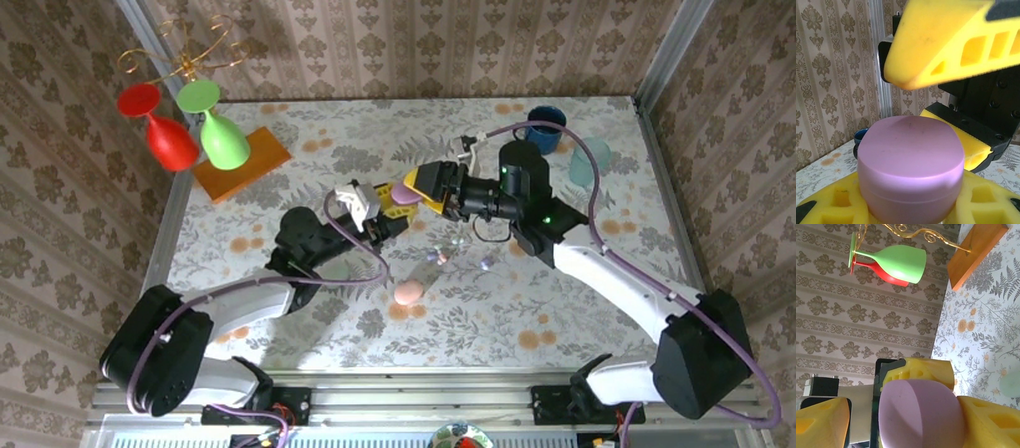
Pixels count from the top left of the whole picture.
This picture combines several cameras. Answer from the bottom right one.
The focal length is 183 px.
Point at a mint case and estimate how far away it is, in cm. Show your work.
Location: (1016, 384)
Endpoints: (1016, 371), (1019, 397)
Span in pixels = sqrt((1019 - 1016)^2 + (397 - 371)^2) = 26 px
Actual span ≈ 4.3 cm
Depth = focal length * actual span / span in pixels = 183 * 4.3 / 26 = 30.3 cm
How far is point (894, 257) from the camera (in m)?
0.409
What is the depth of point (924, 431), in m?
0.068
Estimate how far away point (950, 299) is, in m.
0.621
